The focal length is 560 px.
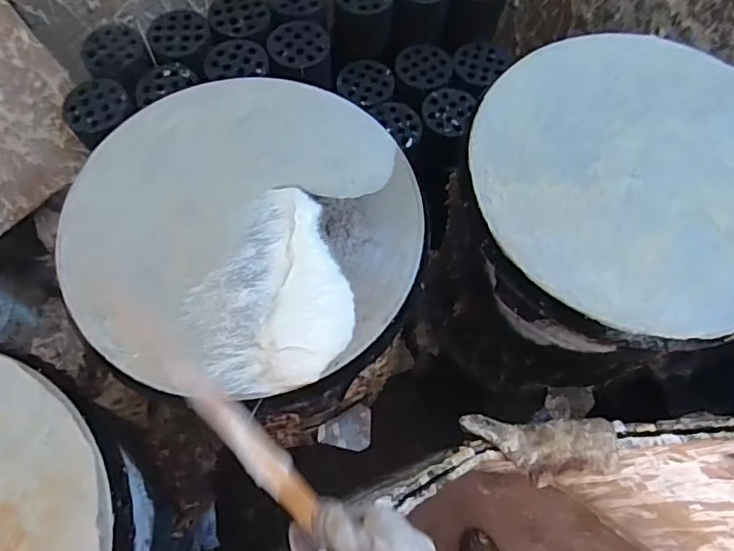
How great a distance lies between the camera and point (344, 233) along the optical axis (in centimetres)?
59.7

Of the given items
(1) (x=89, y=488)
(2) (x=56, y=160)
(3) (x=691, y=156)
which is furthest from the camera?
(2) (x=56, y=160)

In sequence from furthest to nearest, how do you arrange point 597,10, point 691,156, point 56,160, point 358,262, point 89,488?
point 597,10, point 56,160, point 691,156, point 358,262, point 89,488

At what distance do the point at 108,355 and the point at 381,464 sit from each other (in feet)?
3.02

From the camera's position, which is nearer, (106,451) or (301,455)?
(106,451)

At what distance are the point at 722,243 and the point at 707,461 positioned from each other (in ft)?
1.14

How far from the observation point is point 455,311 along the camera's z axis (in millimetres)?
854

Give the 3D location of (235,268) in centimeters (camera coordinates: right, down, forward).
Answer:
(-13.5, -0.7, 57.6)

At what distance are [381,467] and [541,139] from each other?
3.050 ft

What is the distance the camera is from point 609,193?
0.63m

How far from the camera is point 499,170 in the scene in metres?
0.64

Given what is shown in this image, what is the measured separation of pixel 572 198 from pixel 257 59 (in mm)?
550

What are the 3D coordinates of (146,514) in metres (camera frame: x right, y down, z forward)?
(-0.240, 0.261, 0.599)

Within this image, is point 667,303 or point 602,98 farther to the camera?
point 602,98

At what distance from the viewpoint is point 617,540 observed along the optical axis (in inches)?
51.30

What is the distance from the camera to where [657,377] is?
107.5 cm

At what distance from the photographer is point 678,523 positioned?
110.0 cm

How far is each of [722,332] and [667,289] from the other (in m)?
0.07

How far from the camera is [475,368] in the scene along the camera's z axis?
0.94 meters

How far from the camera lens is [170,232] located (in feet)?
1.91

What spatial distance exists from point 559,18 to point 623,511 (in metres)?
1.04

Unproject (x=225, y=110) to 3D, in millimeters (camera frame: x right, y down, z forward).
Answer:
(-165, -190, 661)
